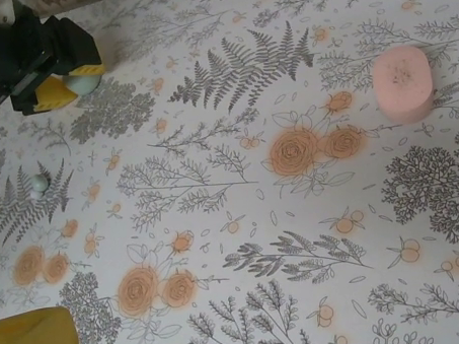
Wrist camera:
Tell me if the tiny mint earbud at pixel 37,184 is further right than the fingers. (Y/N)
N
How deep is the pink rounded case at pixel 401,81 relative to the fingertips, in the gripper's pointing direction? Answer in a sentence.
The gripper's remaining advance to be level with the pink rounded case at pixel 401,81 is 0.211 m.
In this wrist-cam shot, is the pink rounded case at pixel 401,81 on the left or the right side of the fingers? Answer in a sentence.
To center on the pink rounded case at pixel 401,81, the arm must translate right.
How far should the end effector advance along its axis to be level with the tiny mint earbud at pixel 37,184? Answer in a sentence.
The remaining forward travel before the fingers are even with the tiny mint earbud at pixel 37,184 is 0.311 m.
how far is the pink rounded case at pixel 401,81 off the gripper line vertically in the hand cam
Answer in a sentence.
According to the wrist camera, the pink rounded case at pixel 401,81 sits relative to the claw's center line at 0.011 m up.
